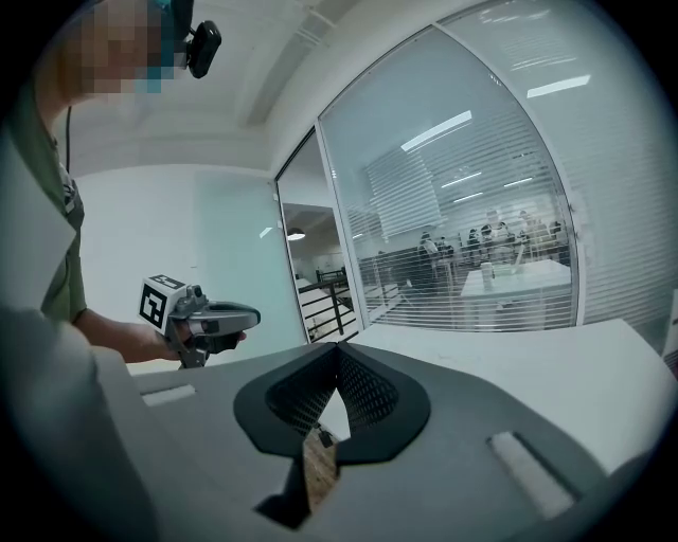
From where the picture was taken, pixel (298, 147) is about 126.5 cm away.
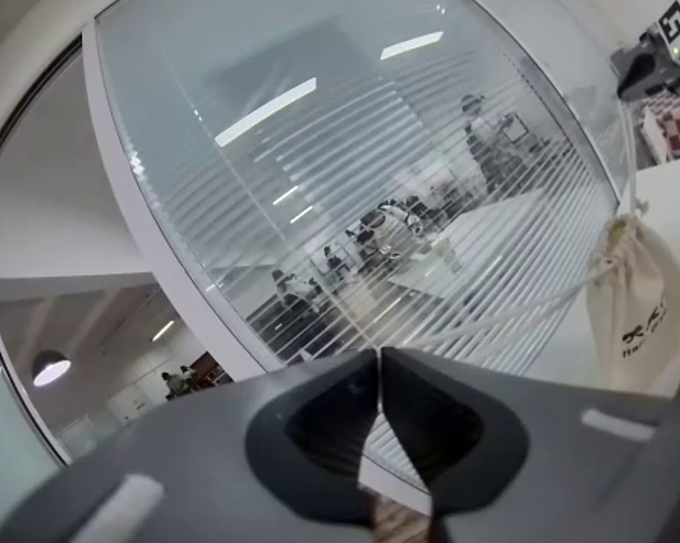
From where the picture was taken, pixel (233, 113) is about 35.6 cm away.
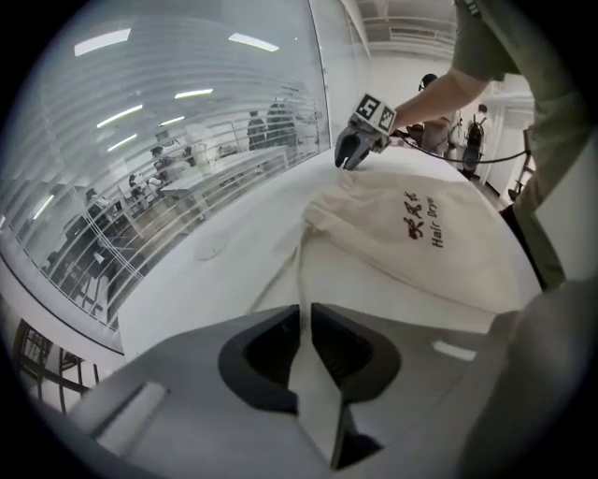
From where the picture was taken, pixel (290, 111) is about 39.7 cm away.
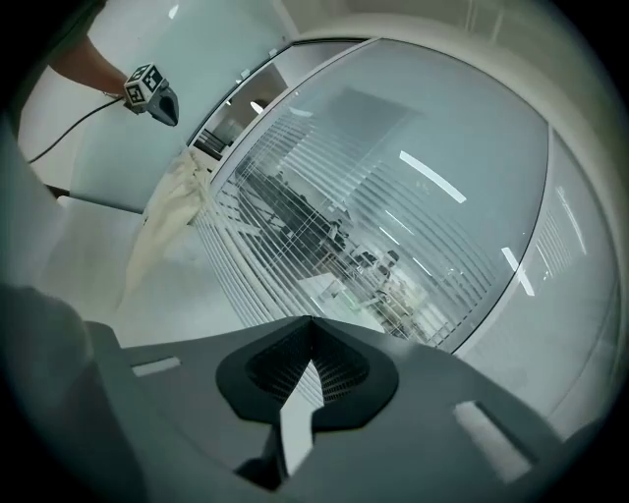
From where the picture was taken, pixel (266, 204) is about 50.5 cm away.
